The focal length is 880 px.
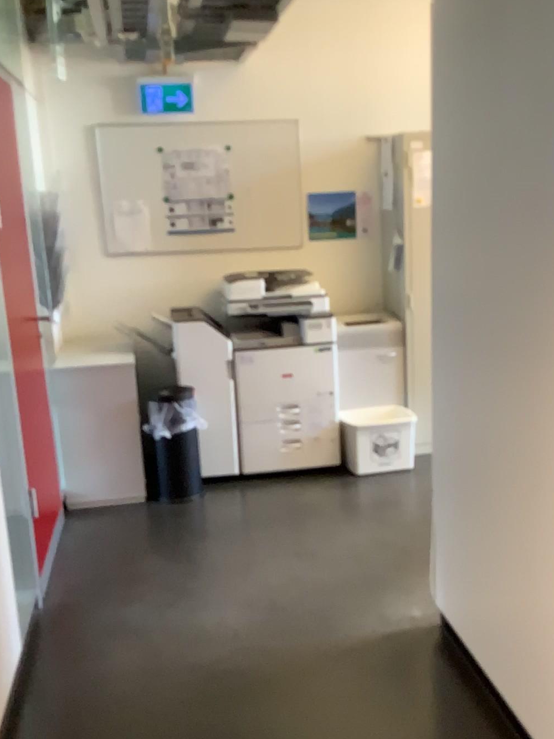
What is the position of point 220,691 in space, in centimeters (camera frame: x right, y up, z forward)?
(-18, -105, 284)

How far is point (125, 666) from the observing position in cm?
304

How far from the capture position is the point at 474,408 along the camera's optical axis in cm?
270

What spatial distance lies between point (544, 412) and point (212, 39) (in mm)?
2741

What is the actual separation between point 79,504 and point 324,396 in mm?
1466

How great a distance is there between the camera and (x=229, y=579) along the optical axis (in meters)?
3.69

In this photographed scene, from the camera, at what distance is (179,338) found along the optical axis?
4.91 m

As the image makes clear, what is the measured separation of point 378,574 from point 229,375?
1.64m

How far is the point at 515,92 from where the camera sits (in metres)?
2.22

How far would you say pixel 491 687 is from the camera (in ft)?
8.95

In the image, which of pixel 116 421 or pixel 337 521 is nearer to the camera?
pixel 337 521

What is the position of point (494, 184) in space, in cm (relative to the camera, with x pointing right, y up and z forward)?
(60, 51, 241)

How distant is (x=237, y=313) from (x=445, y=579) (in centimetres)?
224

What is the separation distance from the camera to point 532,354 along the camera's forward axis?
2231mm

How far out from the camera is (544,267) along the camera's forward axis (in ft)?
6.98

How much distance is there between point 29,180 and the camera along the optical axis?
14.2 feet

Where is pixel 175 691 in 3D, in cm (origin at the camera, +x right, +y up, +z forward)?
(-34, -106, 286)

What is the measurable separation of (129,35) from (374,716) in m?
3.07

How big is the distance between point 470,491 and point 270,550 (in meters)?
1.40
